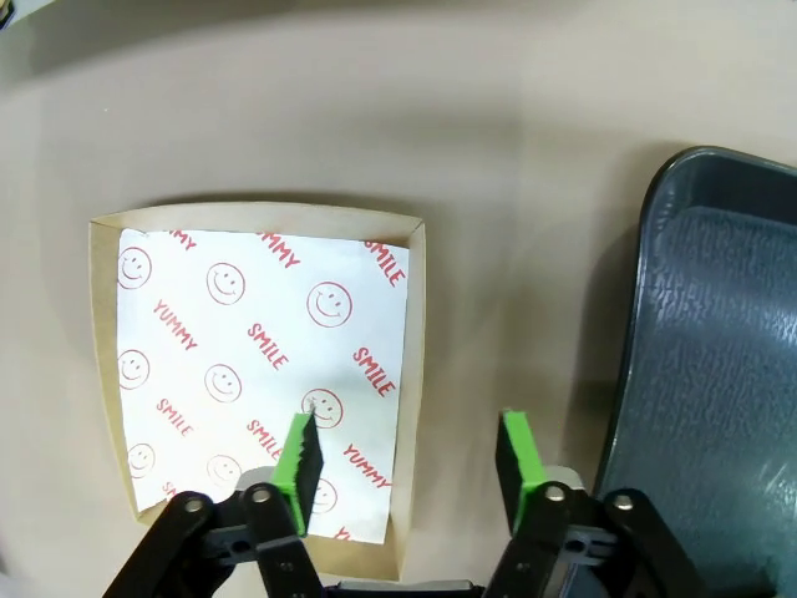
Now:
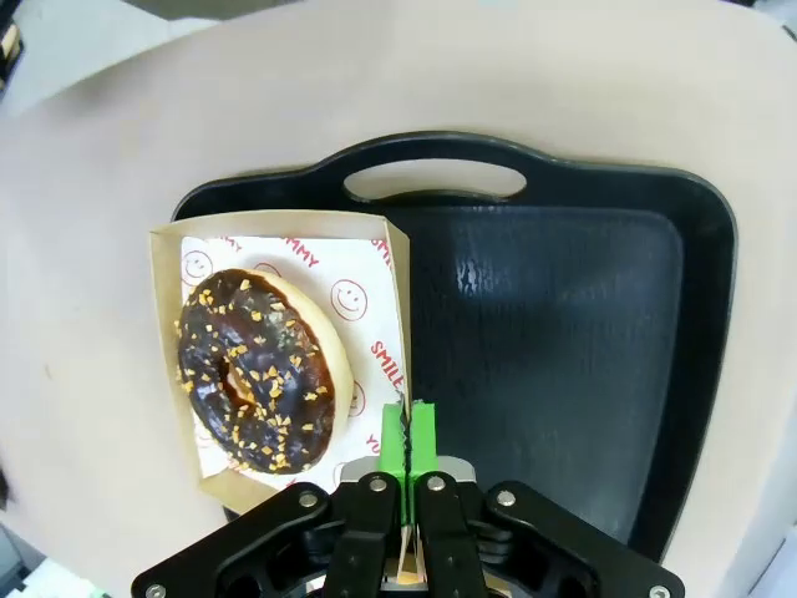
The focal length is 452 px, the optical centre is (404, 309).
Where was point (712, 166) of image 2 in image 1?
out of view
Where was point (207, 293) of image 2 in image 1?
moved
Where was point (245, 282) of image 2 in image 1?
moved
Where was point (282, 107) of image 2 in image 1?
[749, 87]
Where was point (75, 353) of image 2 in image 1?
[224, 407]
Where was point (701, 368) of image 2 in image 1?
out of view
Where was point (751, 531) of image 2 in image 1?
out of view
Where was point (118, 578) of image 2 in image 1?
out of view
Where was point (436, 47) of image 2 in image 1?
out of view
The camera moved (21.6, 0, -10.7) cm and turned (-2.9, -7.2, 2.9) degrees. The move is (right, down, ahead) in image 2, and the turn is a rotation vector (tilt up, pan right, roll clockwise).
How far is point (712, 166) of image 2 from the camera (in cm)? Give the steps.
Same point in image 1: out of view, so can't triangulate
Depth by eye ≈ 17.6 cm
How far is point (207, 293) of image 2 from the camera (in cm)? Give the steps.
Same point in image 1: it moved, so can't triangulate
Depth by eye ≈ 15.6 cm
